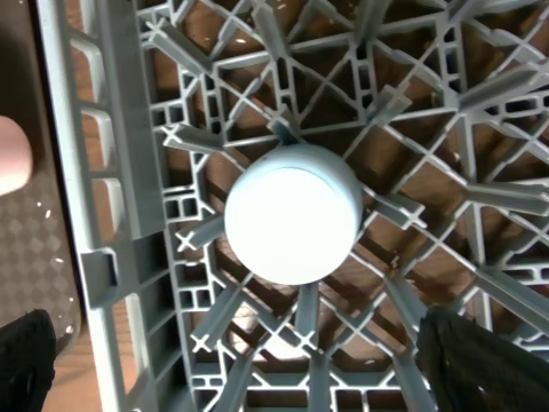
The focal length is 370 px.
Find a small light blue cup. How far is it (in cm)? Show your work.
Position in the image: (293, 218)
Edge pixels: (248, 167), (342, 261)
Size in pixels = √((342 − 248)² + (261 − 167)²) = 133 px
Real size ≈ 5.6 cm
Depth = focal length × real size / size in pixels = 370 × 5.6 / 133 = 15.6 cm
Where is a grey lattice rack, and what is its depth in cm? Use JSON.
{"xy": [439, 115], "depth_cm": 22.9}
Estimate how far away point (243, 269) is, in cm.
27.6
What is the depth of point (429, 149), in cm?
22.2
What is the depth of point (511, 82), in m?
0.160
